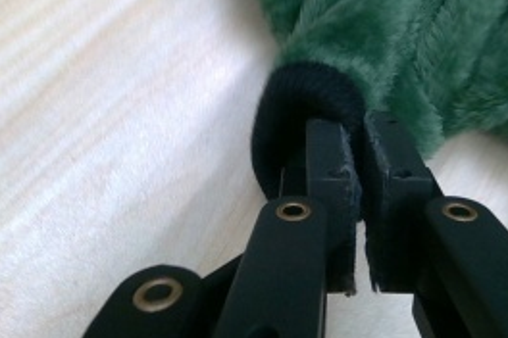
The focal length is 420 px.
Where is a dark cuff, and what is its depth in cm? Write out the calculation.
Location: (308, 91)
Endpoints: (252, 146), (357, 89)
Size in the image = √((357 - 252)² + (146 - 89)²) = 119 px
True size ≈ 2.8 cm
Depth = focal length × true size / size in the image = 420 × 2.8 / 119 = 9.9 cm
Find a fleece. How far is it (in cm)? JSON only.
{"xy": [476, 8], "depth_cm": 10.9}
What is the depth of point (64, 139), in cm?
12.2
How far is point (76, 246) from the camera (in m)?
0.113
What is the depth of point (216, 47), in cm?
13.9
